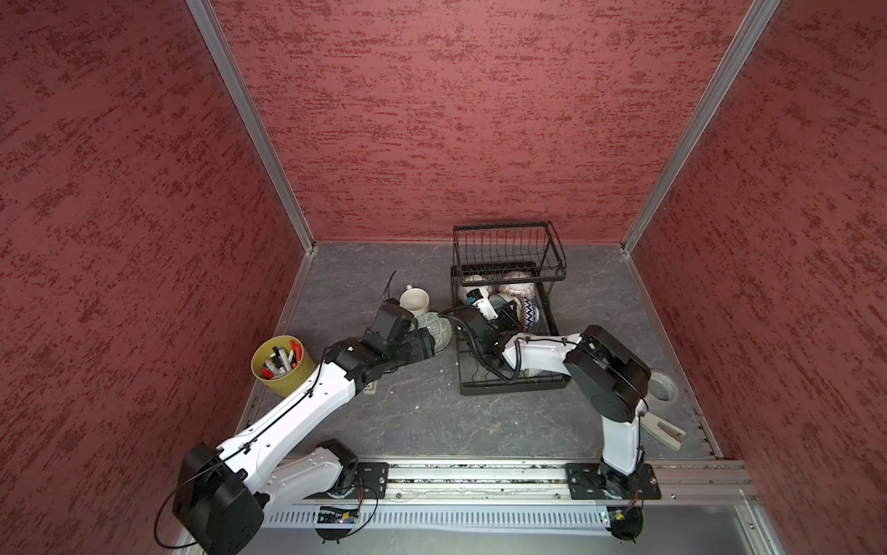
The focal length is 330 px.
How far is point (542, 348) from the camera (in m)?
0.61
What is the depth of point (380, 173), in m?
1.04
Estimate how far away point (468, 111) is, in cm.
88.7
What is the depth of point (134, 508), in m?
0.59
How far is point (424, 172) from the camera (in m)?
1.04
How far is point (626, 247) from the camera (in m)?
1.27
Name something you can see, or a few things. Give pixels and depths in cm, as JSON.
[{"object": "blue triangle pattern bowl", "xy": [523, 291], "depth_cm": 102.6}, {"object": "black wire dish rack", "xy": [501, 253], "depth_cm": 94.0}, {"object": "aluminium front rail", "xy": [713, 482], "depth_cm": 76.7}, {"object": "white ceramic mug", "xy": [416, 299], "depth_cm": 99.9}, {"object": "grey tape roll", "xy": [658, 385], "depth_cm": 90.3}]
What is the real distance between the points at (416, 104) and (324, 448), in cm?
82.9
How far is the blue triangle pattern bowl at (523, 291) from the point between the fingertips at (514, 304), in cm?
11.4
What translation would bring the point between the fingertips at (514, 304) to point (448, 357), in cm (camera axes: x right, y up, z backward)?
-18.3, -15.5, -2.8
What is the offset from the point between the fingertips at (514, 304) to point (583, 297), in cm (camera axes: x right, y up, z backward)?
25.7, 0.7, -16.8
